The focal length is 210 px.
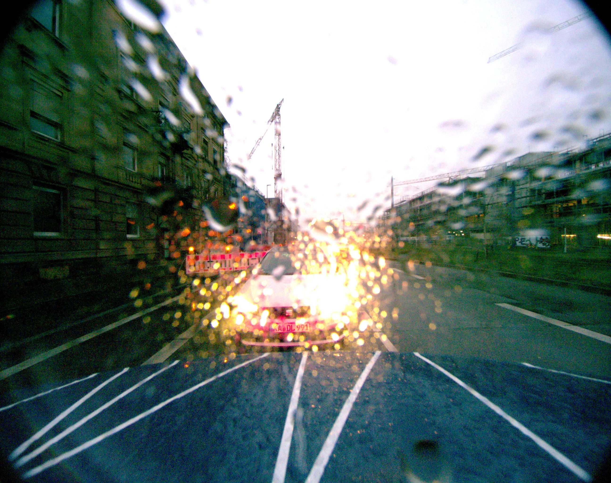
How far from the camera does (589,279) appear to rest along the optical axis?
26.6ft

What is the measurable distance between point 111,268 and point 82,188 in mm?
3687

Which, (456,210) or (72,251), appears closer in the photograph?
(72,251)

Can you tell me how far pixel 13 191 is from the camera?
6888 millimetres

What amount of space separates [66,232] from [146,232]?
3.94 m

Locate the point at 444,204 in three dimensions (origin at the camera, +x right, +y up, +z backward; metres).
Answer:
(47.85, 13.74, -74.32)

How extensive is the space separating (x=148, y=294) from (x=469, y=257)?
73.3ft

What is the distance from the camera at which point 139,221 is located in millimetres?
12104

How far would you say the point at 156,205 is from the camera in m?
13.0

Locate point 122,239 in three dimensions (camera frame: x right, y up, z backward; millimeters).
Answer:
(-9263, 242, -10819)

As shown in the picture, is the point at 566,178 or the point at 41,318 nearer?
the point at 41,318

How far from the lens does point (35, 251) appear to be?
744cm

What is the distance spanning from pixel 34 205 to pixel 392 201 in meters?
29.0

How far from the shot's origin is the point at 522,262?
13807 millimetres

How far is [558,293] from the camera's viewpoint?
232 inches

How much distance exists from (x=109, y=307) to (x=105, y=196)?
6937 millimetres

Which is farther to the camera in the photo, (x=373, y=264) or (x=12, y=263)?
(x=373, y=264)

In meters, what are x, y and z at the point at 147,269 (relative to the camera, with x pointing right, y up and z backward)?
(-9.04, -1.44, -12.21)

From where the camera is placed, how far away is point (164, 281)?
31.6 feet

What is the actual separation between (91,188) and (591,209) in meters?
60.1

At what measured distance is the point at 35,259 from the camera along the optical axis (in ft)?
24.3

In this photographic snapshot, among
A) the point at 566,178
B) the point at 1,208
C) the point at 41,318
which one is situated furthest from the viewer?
the point at 566,178

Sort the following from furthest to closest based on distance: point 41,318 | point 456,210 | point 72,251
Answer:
point 456,210
point 72,251
point 41,318
